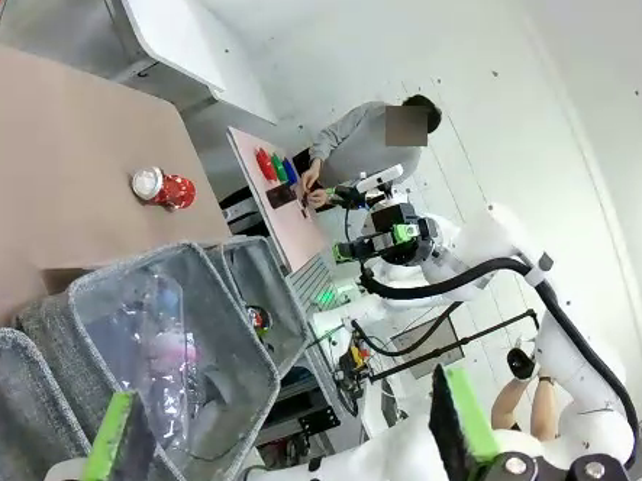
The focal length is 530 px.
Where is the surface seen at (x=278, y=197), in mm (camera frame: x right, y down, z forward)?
(-181, -186, 2272)

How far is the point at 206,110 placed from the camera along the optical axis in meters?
2.698

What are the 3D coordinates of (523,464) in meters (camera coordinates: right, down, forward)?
(0.042, 0.045, 0.094)

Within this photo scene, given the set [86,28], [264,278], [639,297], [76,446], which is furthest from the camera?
[639,297]

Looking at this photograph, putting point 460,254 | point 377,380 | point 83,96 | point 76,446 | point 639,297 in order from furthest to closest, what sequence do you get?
point 639,297 > point 377,380 > point 460,254 > point 83,96 > point 76,446

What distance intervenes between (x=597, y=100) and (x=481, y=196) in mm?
1034

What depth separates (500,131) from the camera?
340.3 centimetres

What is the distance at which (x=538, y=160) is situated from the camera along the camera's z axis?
3.347 meters

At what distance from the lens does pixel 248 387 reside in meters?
0.653

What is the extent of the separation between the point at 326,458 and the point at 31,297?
65.7 cm

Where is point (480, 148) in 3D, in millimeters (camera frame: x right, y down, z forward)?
(1094, -625, 3449)

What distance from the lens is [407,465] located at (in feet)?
2.648

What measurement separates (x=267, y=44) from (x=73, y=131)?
3.234 metres

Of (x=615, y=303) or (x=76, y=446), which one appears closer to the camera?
(x=76, y=446)

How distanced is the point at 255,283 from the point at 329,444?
129.8 centimetres

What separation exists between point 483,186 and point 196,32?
2366 mm

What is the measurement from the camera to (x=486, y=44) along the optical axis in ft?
11.074

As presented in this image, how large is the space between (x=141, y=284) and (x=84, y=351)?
260mm

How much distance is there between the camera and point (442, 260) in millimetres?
851

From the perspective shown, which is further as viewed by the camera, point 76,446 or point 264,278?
point 264,278

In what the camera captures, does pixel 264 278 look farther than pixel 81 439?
Yes

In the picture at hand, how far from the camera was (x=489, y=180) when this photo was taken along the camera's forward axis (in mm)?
3451

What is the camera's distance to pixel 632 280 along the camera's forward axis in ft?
10.374
